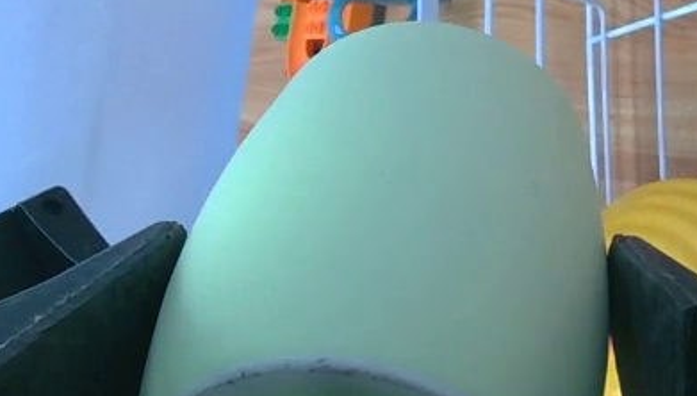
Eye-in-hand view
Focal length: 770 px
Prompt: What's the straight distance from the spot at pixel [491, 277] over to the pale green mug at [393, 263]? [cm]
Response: 1.4

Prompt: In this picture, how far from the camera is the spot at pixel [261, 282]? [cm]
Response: 10.5

